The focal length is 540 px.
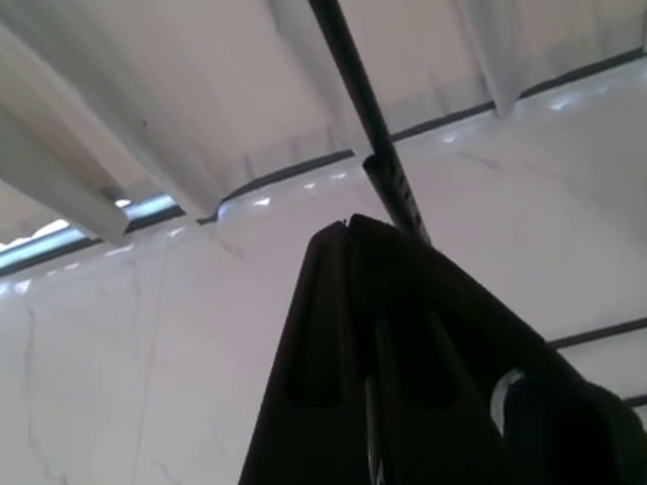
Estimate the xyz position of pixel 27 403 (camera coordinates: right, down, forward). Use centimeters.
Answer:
(-86.4, 47.2, 149.6)

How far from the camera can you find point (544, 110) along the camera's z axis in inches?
54.23

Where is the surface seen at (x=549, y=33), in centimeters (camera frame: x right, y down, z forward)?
(55.0, -50.8, 131.3)

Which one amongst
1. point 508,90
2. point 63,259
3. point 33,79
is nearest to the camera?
point 33,79

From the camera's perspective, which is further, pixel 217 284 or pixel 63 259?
pixel 63 259

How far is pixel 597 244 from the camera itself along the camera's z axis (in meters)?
1.144

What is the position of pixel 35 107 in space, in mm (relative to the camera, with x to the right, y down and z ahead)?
(-744, -349, 1344)

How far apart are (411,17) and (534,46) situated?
0.333 metres

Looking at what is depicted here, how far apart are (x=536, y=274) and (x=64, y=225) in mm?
1460

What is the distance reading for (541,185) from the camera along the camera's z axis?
126.8 centimetres

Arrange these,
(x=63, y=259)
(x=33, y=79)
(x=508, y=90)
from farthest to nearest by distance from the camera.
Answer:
(x=63, y=259)
(x=508, y=90)
(x=33, y=79)

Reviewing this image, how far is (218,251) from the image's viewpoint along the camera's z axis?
1536 mm

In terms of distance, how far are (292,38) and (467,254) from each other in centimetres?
64.5

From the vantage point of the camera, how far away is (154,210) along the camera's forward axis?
1665 millimetres

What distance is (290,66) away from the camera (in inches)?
51.67

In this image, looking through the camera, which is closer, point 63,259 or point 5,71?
point 5,71

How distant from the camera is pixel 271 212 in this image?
1544 mm

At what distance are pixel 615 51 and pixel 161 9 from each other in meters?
1.089

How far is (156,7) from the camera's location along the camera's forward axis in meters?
1.154

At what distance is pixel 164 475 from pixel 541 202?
109.2cm

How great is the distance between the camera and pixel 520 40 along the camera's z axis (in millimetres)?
1321

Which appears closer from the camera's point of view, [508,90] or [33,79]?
[33,79]

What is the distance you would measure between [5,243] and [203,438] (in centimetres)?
112.8
